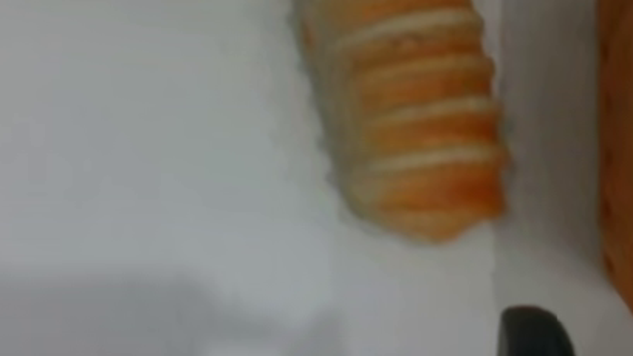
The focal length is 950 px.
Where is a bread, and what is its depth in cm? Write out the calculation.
Location: (398, 33)
Edge pixels: (303, 57), (478, 16)
Size in pixels = sqrt((478 - 303)^2 + (57 - 16)^2) = 180 px
Physical size ≈ 6.5 cm
Depth = focal length * physical size / size in pixels = 950 * 6.5 / 180 = 34.3 cm
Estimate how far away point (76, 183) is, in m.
0.315
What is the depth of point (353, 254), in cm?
33.6
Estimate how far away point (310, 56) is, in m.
0.346
